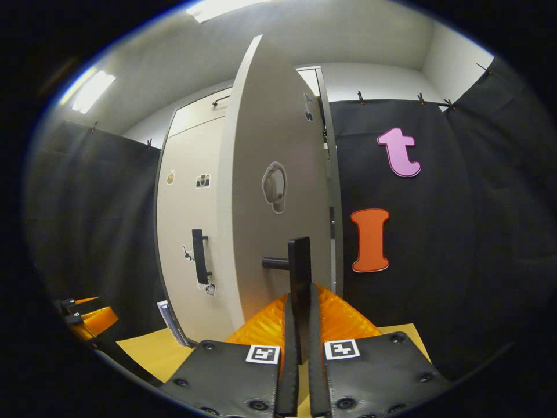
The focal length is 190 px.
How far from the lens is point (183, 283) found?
1.472ft

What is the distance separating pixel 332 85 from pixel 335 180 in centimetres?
178.2

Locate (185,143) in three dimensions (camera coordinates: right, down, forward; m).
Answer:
(-0.292, -0.229, 0.489)

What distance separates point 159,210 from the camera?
49.4cm

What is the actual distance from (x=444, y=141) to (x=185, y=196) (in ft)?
3.722

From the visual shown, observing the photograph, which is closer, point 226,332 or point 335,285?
point 335,285

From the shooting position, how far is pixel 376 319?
658 mm

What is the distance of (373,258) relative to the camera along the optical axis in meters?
0.706

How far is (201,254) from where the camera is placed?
0.387 meters

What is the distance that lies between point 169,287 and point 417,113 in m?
1.419

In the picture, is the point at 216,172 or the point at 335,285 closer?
the point at 335,285

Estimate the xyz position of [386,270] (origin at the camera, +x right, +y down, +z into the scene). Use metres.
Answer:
(0.470, 0.311, 0.677)

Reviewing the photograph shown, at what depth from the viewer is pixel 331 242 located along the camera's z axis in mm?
325

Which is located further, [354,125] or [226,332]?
[354,125]

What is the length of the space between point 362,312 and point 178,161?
1026 millimetres

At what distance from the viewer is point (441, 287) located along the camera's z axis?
52.7cm

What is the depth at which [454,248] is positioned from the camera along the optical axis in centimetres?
53.0

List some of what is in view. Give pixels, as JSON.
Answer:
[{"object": "headphone sticker", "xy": [275, 187]}]
